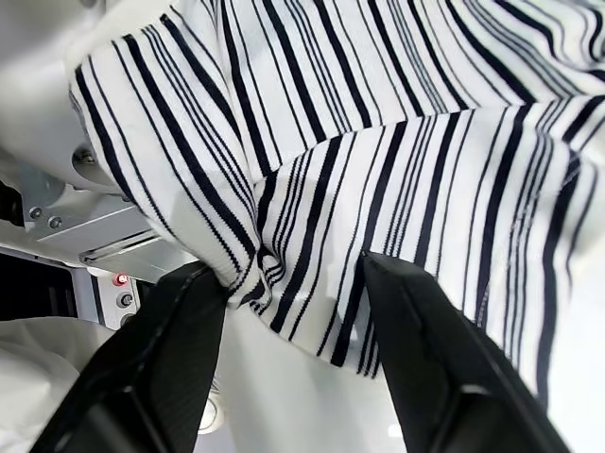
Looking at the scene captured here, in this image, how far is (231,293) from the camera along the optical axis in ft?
0.274

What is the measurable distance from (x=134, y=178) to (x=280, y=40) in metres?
0.073

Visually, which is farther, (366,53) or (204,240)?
(366,53)

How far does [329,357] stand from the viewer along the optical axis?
0.105 meters

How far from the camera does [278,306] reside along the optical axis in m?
0.106

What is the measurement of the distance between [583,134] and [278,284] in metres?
0.115

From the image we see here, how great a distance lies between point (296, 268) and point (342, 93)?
6.7 cm

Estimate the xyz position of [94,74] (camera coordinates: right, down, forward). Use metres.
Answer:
(-0.063, -0.052, 0.087)

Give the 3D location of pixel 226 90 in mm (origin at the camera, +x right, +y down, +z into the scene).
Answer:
(-26, -54, 101)

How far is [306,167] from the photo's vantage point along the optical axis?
10.5cm

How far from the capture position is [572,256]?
8.9 centimetres

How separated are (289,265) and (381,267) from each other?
0.037 metres

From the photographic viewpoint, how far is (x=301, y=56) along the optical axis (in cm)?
10.7

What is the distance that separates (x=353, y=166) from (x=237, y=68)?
5.5cm

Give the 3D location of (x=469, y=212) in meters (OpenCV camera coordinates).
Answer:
(0.058, -0.011, 0.099)

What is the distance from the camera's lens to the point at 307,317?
0.104 meters

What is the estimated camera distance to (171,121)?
0.294ft

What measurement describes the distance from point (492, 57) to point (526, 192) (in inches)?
2.01

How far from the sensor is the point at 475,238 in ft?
0.326
